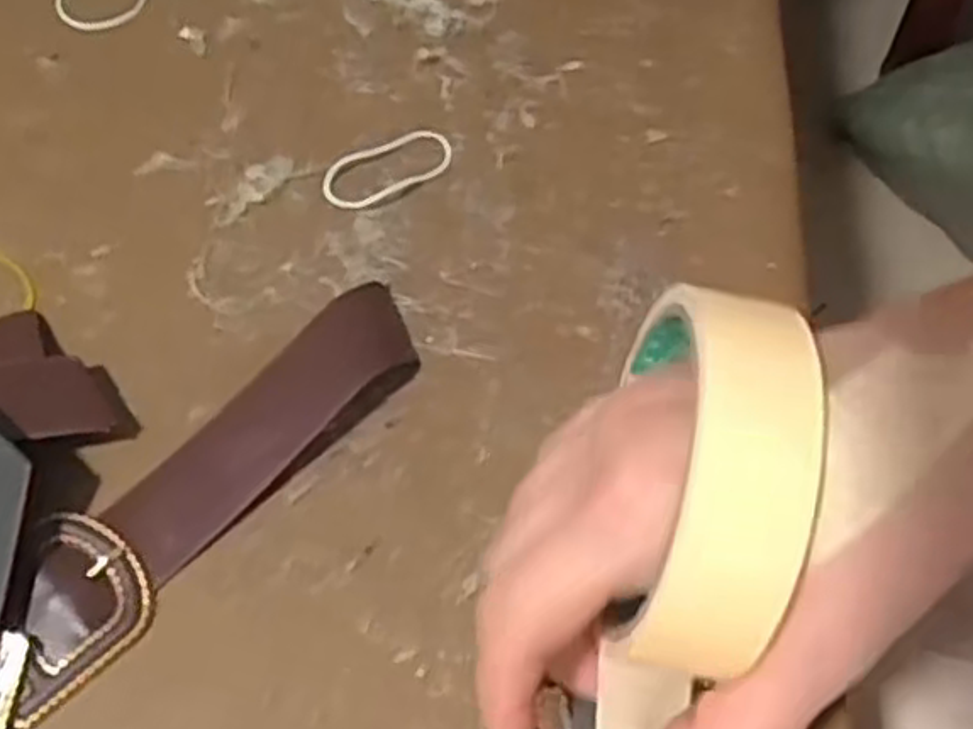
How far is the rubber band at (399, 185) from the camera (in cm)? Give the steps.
Opposite edges: (321, 194), (452, 148)
Actual size ≈ 5.1 cm
Apparent size = √((452 − 321)² + (194 − 148)²) = 139 px
Focal length ≈ 1090 px
Distance from the camera = focal length × actual size / apparent size = 1090 × 5.1 / 139 = 40.0 cm
